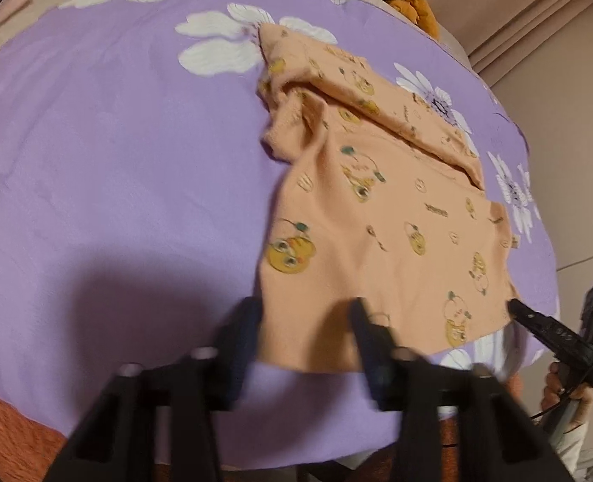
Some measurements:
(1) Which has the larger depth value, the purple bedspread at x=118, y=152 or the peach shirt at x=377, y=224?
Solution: The peach shirt.
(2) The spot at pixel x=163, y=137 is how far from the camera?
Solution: 5 inches.
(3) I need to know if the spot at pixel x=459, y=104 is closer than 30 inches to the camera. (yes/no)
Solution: Yes.
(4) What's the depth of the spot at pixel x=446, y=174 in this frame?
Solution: 10 inches.
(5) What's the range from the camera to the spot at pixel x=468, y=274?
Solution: 8 inches.
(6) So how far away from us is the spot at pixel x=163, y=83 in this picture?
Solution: 6 inches.
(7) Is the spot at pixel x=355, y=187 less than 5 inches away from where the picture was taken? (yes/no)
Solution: No.
